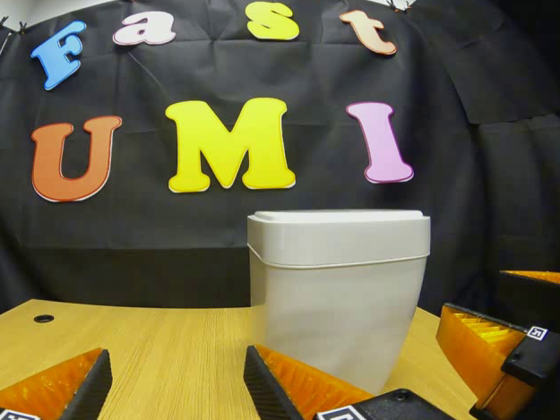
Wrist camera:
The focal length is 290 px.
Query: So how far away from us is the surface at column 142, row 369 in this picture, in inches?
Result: 13.1 in
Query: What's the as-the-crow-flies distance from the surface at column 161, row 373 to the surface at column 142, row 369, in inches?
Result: 1.3 in
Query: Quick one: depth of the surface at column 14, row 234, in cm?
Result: 53.5 cm
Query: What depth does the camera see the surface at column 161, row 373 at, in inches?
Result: 13.1 in
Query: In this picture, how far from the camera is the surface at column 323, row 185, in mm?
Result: 820 mm
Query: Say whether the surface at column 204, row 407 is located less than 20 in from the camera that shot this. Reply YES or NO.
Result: YES
